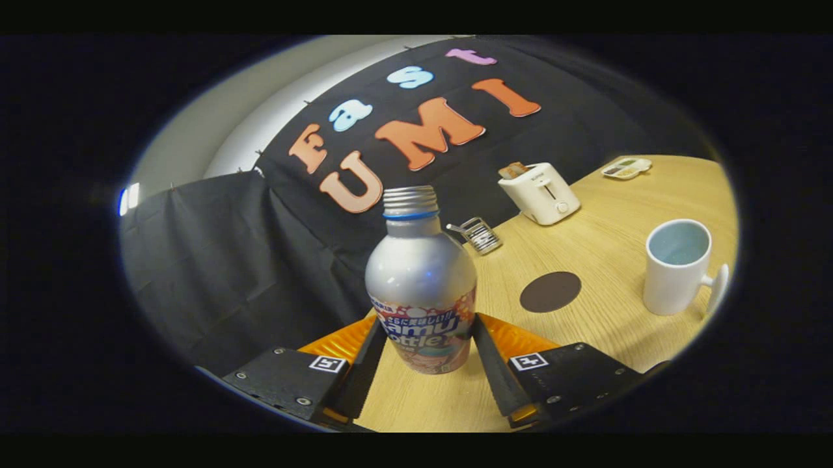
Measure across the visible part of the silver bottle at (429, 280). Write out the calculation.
Physical size ~ 6.2 cm
Edge pixels: (365, 280), (476, 280)
Size in pixels = 476 - 365 = 111 px
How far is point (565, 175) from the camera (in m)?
0.645
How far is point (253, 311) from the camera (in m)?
0.721
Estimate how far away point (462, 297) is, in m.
0.111
